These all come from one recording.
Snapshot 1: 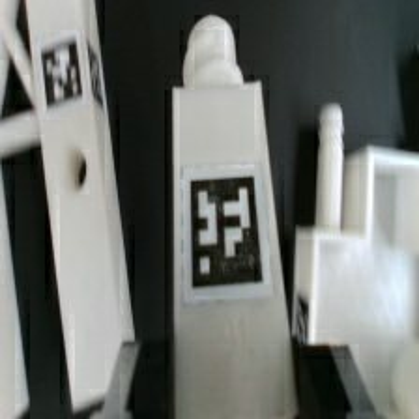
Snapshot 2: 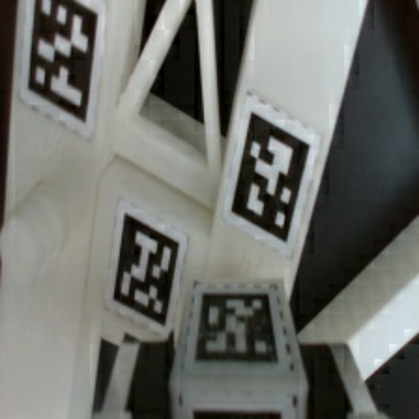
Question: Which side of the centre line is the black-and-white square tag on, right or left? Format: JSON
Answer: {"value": "right"}

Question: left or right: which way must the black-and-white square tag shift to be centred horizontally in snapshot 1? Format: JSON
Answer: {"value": "right"}

